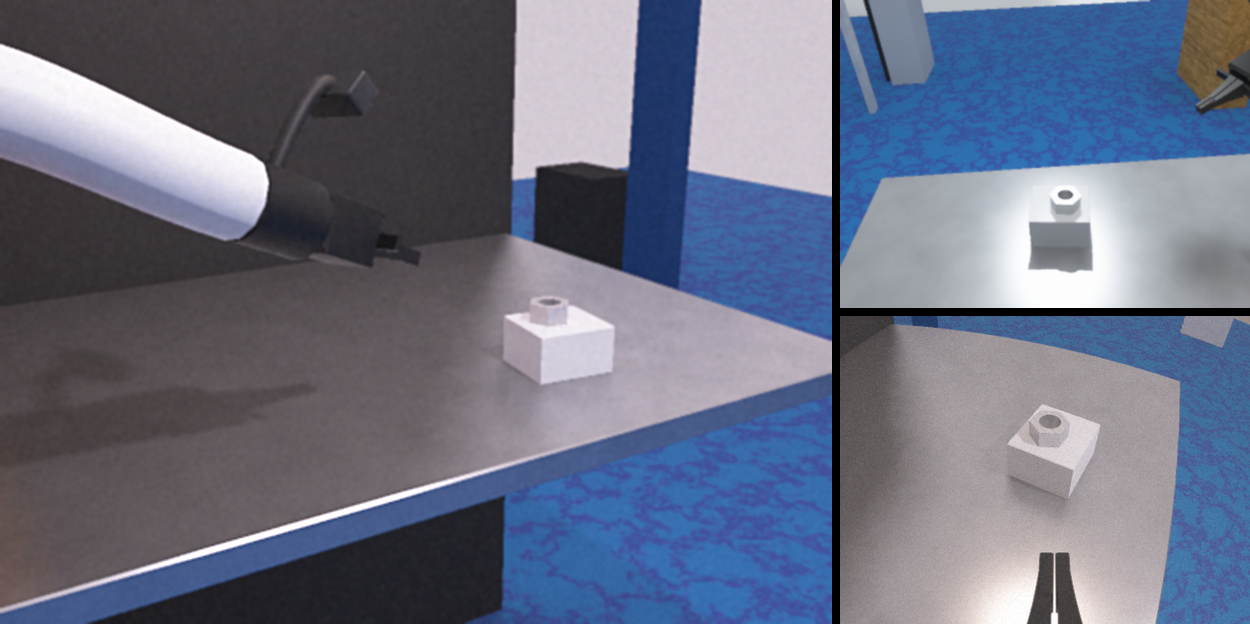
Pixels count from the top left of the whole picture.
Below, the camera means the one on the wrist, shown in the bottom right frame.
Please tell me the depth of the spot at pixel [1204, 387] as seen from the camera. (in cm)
206.8 cm
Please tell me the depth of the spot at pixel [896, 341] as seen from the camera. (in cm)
63.1 cm
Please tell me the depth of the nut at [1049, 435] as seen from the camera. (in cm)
33.5 cm
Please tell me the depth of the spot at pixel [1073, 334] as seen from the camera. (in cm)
243.7 cm
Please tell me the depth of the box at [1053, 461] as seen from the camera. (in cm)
33.4 cm
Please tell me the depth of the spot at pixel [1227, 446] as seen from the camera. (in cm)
164.1 cm
